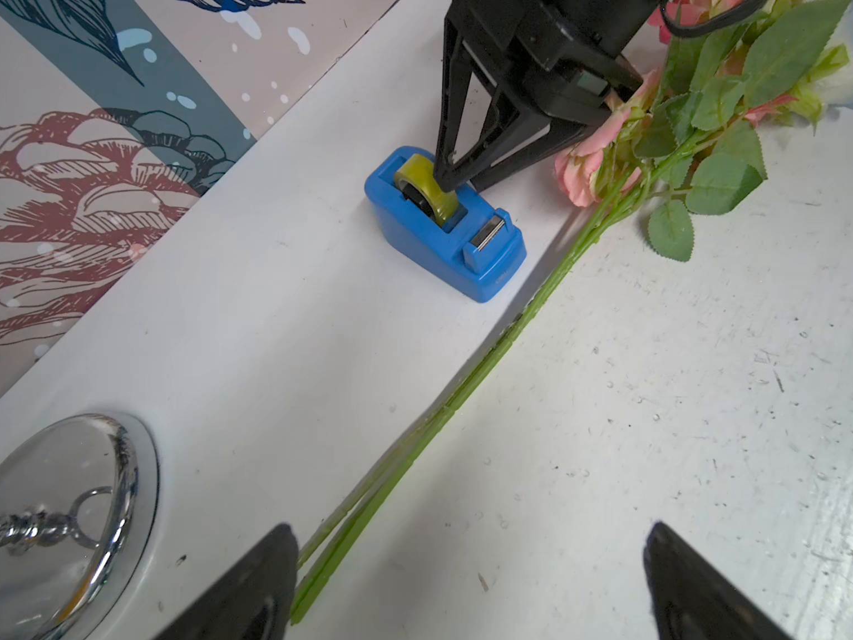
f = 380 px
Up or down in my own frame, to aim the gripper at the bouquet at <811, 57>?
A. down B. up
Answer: B
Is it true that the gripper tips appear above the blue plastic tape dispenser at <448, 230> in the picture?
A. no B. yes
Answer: A
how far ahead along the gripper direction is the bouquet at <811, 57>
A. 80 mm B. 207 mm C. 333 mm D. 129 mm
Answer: B
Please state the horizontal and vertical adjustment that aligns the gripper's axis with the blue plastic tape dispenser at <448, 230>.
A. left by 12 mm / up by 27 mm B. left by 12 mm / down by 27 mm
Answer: A
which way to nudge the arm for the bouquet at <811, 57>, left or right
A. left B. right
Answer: B
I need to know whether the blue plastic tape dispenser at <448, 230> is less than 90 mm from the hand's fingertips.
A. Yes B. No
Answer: B
